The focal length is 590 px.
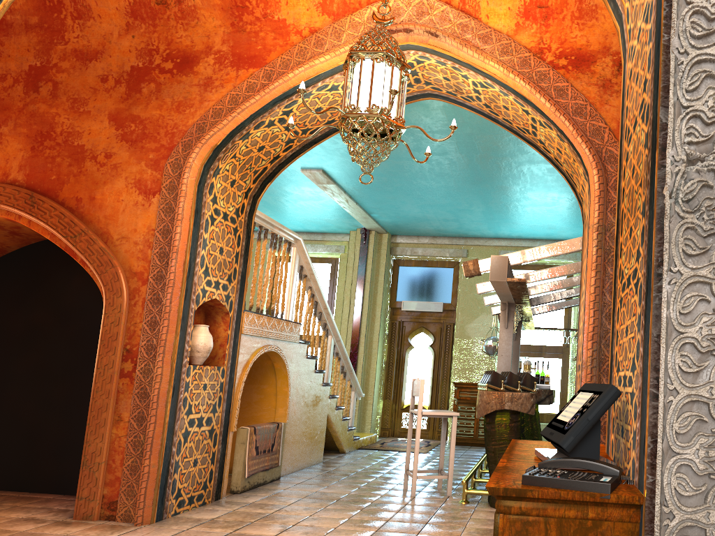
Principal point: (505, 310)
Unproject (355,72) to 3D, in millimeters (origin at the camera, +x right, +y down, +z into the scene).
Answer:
(-1059, -1683, 4198)

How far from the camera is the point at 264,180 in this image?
21.0ft

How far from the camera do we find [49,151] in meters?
5.53

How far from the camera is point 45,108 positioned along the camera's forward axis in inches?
220

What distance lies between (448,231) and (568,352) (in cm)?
366

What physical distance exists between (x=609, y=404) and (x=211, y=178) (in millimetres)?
4934

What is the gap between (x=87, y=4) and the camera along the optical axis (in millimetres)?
5529

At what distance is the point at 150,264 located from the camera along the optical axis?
5.33m

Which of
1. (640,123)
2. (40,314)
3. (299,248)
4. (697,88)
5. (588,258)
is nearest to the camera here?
(697,88)

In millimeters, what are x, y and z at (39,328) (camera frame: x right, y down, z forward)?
(-4803, 185, 6194)

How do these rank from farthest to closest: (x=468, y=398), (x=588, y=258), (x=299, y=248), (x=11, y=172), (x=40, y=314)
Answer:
(x=468, y=398) > (x=299, y=248) > (x=40, y=314) > (x=11, y=172) > (x=588, y=258)

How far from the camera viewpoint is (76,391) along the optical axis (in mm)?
6077

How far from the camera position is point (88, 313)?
6172mm

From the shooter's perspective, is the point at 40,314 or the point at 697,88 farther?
the point at 40,314

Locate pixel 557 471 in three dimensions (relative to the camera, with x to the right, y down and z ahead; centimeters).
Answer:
(19, 53, 194)

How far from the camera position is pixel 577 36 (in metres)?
5.25

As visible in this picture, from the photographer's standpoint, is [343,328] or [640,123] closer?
[640,123]

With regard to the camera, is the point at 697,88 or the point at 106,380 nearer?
the point at 697,88

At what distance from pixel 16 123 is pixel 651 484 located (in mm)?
6745

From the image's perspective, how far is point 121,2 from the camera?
5.49 metres

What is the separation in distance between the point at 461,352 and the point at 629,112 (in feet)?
34.3

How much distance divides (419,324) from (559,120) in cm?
864

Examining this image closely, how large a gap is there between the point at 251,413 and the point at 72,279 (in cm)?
253
